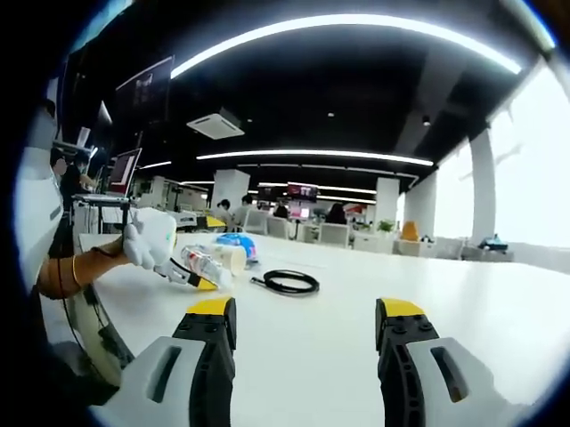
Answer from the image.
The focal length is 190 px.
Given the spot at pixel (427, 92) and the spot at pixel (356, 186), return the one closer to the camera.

the spot at pixel (427, 92)

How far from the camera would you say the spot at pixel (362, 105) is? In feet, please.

about 9.6 feet

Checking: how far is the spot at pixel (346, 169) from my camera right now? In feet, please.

about 18.0 feet

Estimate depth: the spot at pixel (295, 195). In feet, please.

about 18.1 feet

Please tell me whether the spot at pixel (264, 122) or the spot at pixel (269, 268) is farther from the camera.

the spot at pixel (264, 122)

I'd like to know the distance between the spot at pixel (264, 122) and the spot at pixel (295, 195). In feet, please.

about 7.7 feet

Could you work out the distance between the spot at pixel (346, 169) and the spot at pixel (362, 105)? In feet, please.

about 8.7 feet

